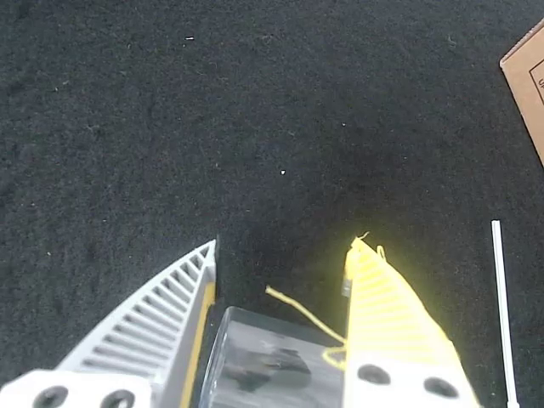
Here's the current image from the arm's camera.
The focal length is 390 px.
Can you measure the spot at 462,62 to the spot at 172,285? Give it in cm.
24.3 cm
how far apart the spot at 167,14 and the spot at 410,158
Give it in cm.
17.0 cm
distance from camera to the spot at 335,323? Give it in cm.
18.1 cm
